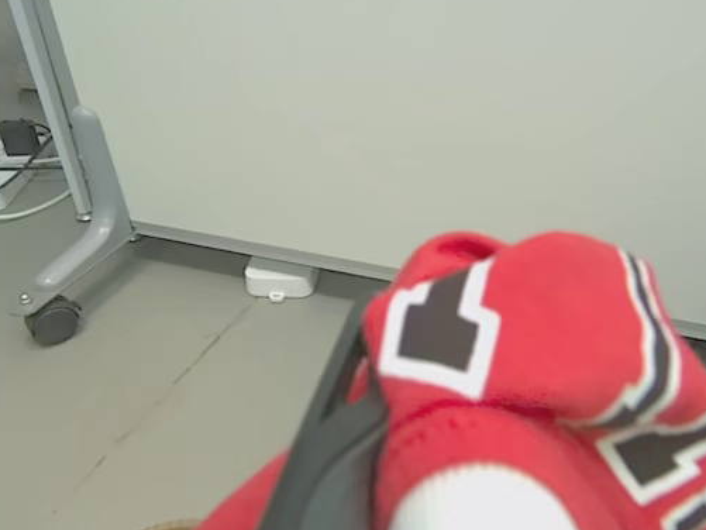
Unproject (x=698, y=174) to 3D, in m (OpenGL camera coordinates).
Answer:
(0.325, 0.086, -0.626)

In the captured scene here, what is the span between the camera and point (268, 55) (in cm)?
74.5

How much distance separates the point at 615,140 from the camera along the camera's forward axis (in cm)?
64.1

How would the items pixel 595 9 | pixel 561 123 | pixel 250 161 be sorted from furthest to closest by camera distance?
pixel 250 161 > pixel 561 123 > pixel 595 9

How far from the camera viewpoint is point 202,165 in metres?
0.873

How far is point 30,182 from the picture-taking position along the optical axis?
128.6cm

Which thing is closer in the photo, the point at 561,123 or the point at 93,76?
the point at 561,123

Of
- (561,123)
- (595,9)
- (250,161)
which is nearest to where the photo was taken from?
(595,9)

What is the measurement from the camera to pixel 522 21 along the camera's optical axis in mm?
617

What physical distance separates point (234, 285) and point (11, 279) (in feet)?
1.095

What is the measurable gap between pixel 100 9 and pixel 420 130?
396 mm

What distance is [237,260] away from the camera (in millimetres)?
1021

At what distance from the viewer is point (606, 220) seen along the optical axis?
689 millimetres

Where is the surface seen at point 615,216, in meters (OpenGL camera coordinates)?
(0.266, 0.050, -0.683)

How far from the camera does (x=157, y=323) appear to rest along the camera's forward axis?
911 mm

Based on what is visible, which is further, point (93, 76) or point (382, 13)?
point (93, 76)

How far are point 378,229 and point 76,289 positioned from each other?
0.457m

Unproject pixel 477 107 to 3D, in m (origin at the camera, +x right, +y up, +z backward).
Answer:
(0.123, 0.157, -0.681)

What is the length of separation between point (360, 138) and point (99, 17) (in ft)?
1.096

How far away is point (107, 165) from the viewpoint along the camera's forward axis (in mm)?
936

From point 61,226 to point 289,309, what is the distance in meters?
0.462

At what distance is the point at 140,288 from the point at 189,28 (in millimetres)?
377

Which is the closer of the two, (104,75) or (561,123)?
(561,123)
